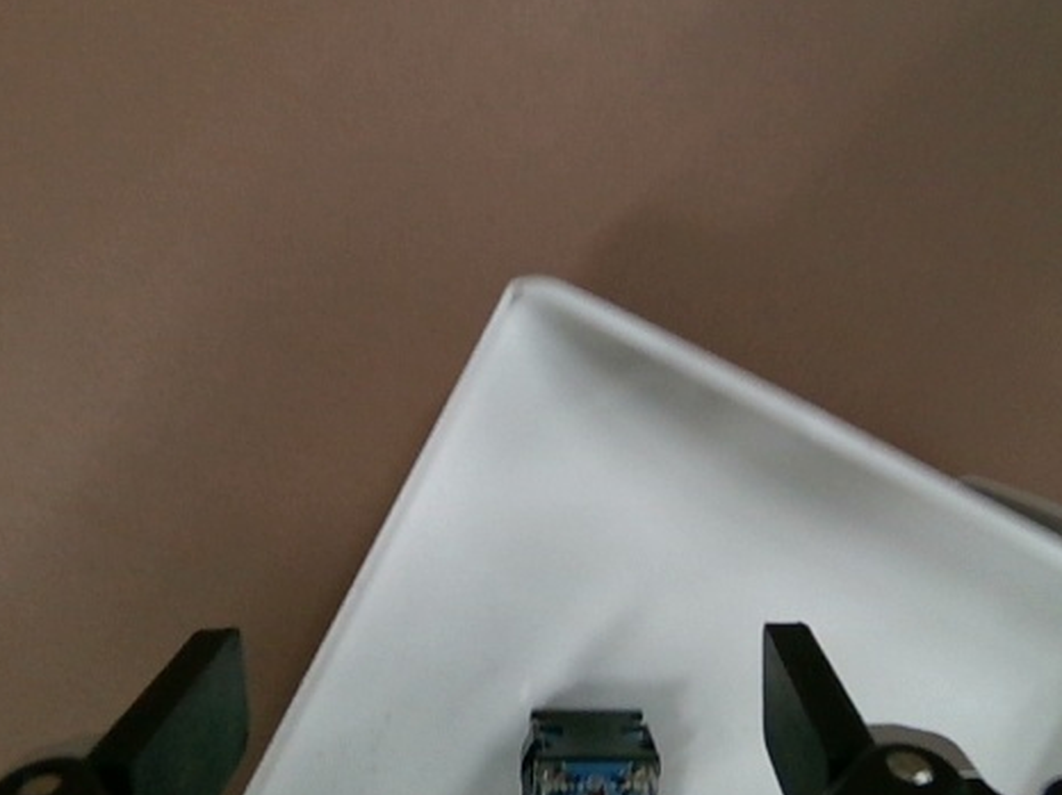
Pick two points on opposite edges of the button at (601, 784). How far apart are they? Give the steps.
Actual size ≈ 4.2 cm
Edge pixels: (523, 784), (657, 784)
Apparent size = 657 - 523 = 134 px
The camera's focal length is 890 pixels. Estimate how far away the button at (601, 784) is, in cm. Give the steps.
Distance from the camera = focal length · actual size / apparent size = 890 · 4.2 / 134 = 27.9 cm
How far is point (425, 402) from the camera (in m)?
0.31
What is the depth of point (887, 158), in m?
0.32
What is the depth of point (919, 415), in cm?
33.1
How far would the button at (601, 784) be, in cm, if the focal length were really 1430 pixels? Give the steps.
Distance from the camera = focal length · actual size / apparent size = 1430 · 4.2 / 134 = 44.8 cm
